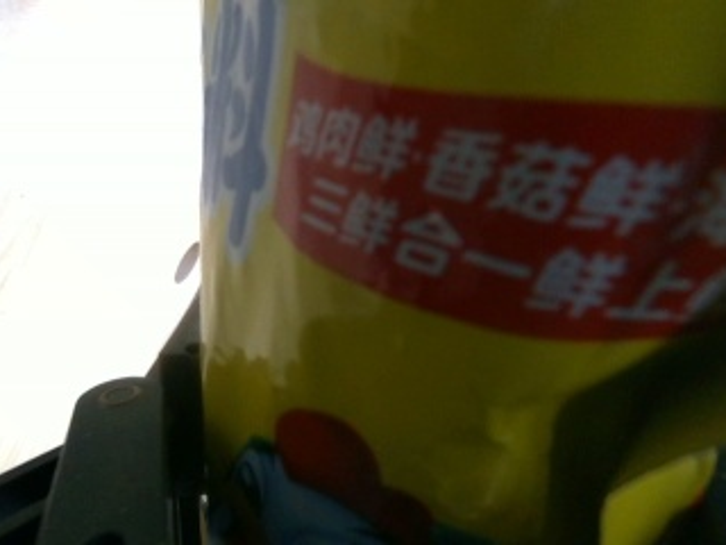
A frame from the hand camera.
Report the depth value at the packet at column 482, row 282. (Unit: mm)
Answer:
Around 51 mm.
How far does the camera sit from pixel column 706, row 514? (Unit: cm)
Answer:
Its depth is about 6.4 cm.
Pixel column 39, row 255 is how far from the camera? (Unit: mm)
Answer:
281 mm.
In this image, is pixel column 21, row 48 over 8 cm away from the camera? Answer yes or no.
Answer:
yes
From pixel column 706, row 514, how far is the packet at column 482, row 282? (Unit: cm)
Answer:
Around 4.4 cm, point to point.
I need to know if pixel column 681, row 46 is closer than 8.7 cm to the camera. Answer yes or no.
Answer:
yes
